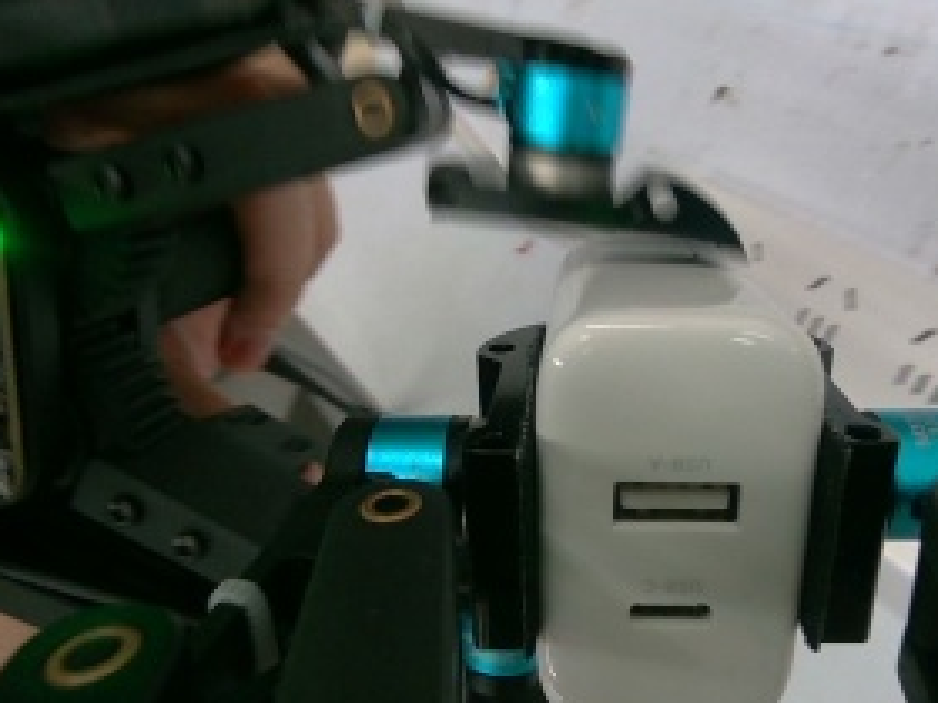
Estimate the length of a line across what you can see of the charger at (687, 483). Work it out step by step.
Actual size ~ 3.0 cm
Opposite edges: (541, 483), (809, 483)
Size in pixels = 809 - 541 = 268 px
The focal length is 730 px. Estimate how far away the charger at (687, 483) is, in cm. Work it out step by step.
Depth = focal length * actual size / size in pixels = 730 * 3.0 / 268 = 8.2 cm
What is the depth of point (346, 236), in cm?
52.8
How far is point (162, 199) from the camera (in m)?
0.10
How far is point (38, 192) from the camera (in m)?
0.10
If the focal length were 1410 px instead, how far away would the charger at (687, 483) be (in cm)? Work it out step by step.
Depth = focal length * actual size / size in pixels = 1410 * 3.0 / 268 = 15.8 cm
